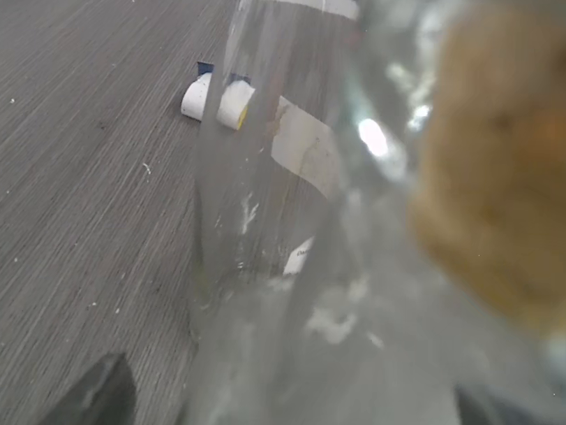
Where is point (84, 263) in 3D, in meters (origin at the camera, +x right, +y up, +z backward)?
(-0.123, -0.027, -0.306)

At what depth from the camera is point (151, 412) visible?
0.852ft

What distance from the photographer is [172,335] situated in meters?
0.286

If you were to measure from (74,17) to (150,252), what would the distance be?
1.036 feet

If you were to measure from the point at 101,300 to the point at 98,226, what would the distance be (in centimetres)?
5.3

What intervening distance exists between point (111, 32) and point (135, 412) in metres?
0.369

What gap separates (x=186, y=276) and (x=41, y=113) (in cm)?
19.5

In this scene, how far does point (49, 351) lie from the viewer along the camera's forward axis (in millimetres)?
271

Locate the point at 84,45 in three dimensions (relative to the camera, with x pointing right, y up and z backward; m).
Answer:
(-0.200, 0.159, -0.457)

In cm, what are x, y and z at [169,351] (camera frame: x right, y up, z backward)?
(-6.2, -6.9, -28.1)

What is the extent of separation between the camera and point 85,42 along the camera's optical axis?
462mm

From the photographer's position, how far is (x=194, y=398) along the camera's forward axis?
10.04 inches

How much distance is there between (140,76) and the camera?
1.441 feet

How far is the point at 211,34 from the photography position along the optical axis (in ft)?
1.678

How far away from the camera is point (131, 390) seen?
115 millimetres

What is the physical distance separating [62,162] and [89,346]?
144 millimetres

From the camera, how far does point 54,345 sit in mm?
273
